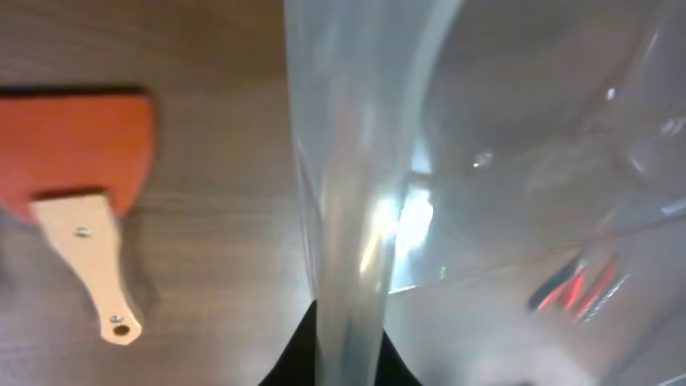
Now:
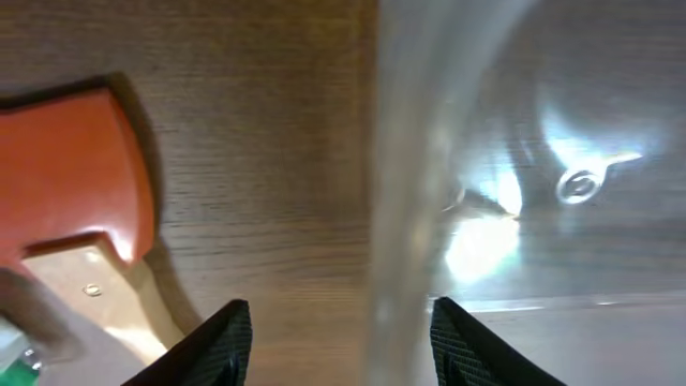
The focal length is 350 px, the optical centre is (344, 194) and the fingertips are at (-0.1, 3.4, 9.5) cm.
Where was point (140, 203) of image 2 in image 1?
[146, 171]
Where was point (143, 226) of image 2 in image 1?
[141, 187]
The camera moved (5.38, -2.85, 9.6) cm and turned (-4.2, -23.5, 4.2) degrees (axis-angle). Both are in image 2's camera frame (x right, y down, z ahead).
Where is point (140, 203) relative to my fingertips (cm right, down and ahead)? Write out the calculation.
Same point in image 1: (146, 171)
Lens distortion: small
Corrected for the turn = (146, 171) rotated by (4.2, 23.5, -4.2) degrees = (305, 157)
Parallax in x = 305 - 140 = 165 px
Pixels from centre = 305 - 344 = -39 px
Depth = (focal length × move right - pixels from centre × move ahead) / parallax = (350 × 5.38 - (-39) × 9.6) / 165 = (1883 - (-374.4)) / 165 = 2257.4 / 165 = 13.7 cm
Right of the camera = (x - centre x) × depth / focal length = (140 - 344) × 13.7 / 350 = -8.0 cm
Down from the camera = (y - centre y) × depth / focal length = (203 - 194) × 13.7 / 350 = 0.4 cm
From the fingertips = (right, down, depth) - fingertips = (-8.0, 0.4, 13.7) - (-0.1, 3.4, 9.5) = (-7.9, -3.0, 4.2) cm
Between the fingers? no
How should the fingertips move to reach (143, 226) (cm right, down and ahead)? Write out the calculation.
Same point in image 1: (141, 187)
Lens distortion: small
Corrected for the turn = (141, 187) rotated by (4.2, 23.5, -4.2) degrees = (302, 172)
Parallax in x = 302 - 143 = 159 px
Pixels from centre = 302 - 344 = -42 px
Depth = (focal length × move right - pixels from centre × move ahead) / parallax = (350 × 5.38 - (-42) × 9.6) / 159 = (1883 - (-403.2)) / 159 = 2286.2 / 159 = 14.4 cm
Right of the camera = (x - centre x) × depth / focal length = (143 - 344) × 14.4 / 350 = -8.3 cm
Down from the camera = (y - centre y) × depth / focal length = (226 - 194) × 14.4 / 350 = 1.3 cm
From the fingertips = (right, down, depth) - fingertips = (-8.3, 1.3, 14.4) - (-0.1, 3.4, 9.5) = (-8.2, -2.1, 4.9) cm
Between the fingers? no
